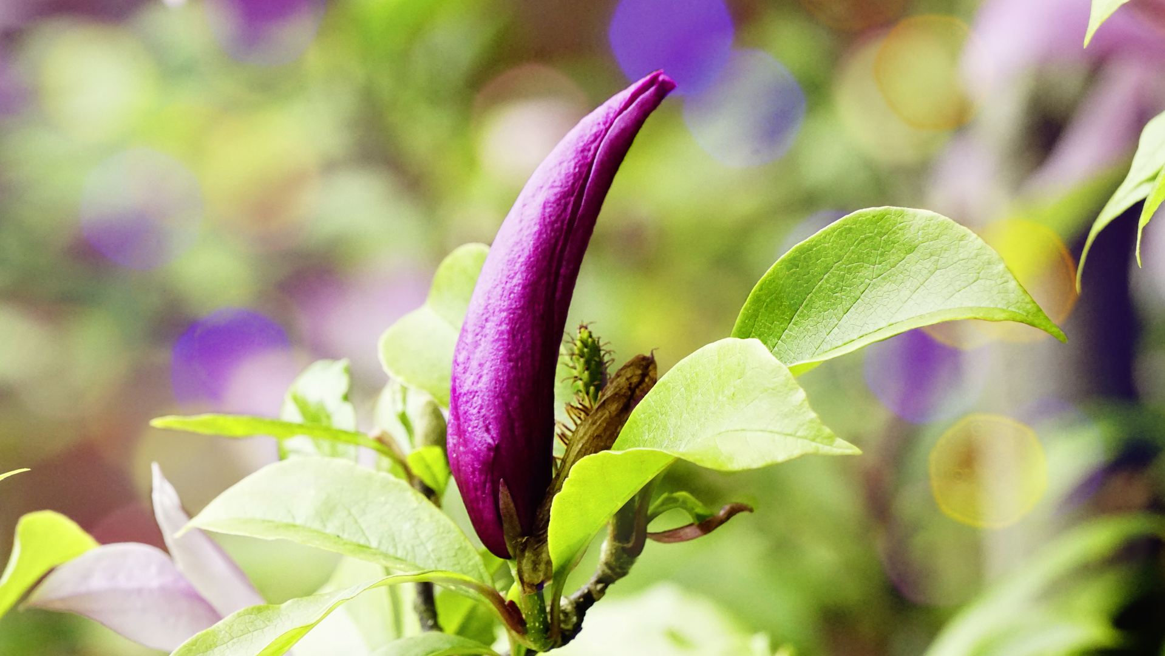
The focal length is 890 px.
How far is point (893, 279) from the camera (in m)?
0.130
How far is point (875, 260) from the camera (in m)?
0.133
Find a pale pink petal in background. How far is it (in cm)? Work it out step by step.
Location: (201, 555)
Edges: (153, 464), (239, 608)
Apparent size = √((239 - 153)² + (608 - 464)²) = 168 px
Physical size ≈ 3.3 cm
Distance = focal length × physical size / apparent size = 890 × 3.3 / 168 = 17.5 cm
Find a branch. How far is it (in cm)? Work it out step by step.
Location: (608, 564)
Edges: (558, 643), (654, 486)
Apparent size = √((654 - 558)² + (643 - 486)²) = 184 px
Physical size ≈ 3.1 cm
Distance = focal length × physical size / apparent size = 890 × 3.1 / 184 = 15.0 cm
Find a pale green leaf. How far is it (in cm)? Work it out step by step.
Location: (878, 287)
Edges: (741, 310), (1006, 268)
Apparent size = √((1006 - 741)² + (310 - 268)²) = 268 px
Physical size ≈ 4.0 cm
Distance = focal length × physical size / apparent size = 890 × 4.0 / 268 = 13.3 cm
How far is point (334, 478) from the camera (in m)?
0.149
